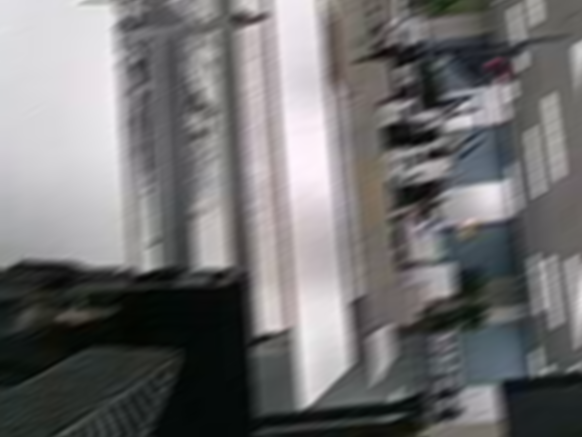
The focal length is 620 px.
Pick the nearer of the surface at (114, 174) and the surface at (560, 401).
The surface at (114, 174).
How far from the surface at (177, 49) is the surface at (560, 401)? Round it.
202 cm.
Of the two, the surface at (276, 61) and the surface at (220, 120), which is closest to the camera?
The surface at (276, 61).
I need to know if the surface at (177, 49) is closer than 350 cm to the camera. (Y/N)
Y.
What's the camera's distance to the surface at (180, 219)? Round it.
256 cm.
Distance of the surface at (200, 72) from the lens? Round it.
292 cm.
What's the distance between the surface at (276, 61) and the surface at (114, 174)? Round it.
80 cm.
